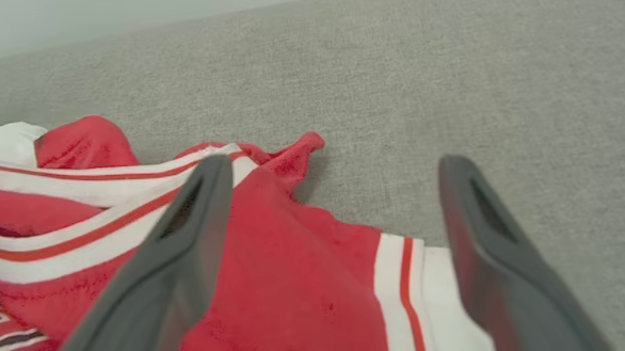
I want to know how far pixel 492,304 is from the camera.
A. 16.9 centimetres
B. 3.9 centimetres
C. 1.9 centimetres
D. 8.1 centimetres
D. 8.1 centimetres
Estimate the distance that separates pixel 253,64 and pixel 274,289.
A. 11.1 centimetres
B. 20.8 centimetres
B. 20.8 centimetres
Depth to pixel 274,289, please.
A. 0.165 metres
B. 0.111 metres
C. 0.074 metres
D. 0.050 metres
A. 0.165 metres
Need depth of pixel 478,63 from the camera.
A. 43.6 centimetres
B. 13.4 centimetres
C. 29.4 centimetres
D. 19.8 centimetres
C. 29.4 centimetres
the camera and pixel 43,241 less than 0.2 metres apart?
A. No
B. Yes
B. Yes
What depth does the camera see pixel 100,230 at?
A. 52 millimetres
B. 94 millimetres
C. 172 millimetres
C. 172 millimetres
